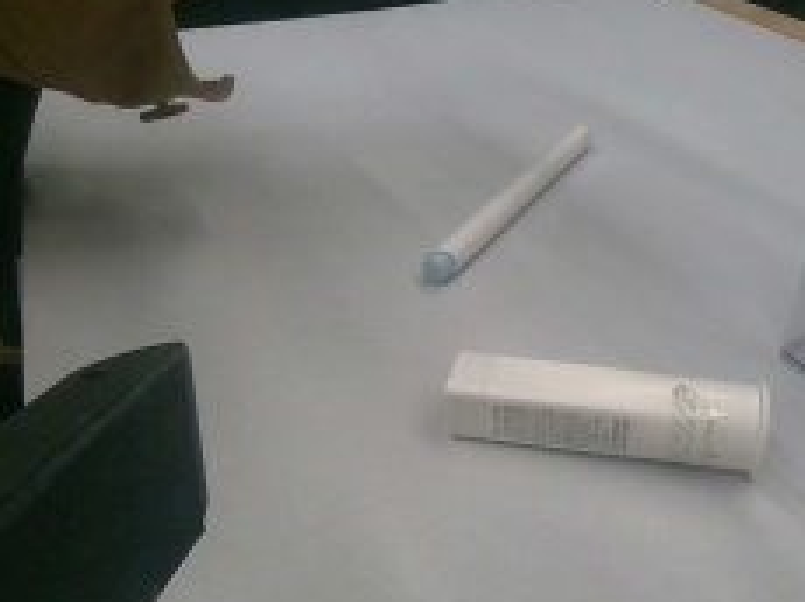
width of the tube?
2.5 cm or so.
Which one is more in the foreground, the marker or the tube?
The tube is in front.
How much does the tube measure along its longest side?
8.8 cm or so.
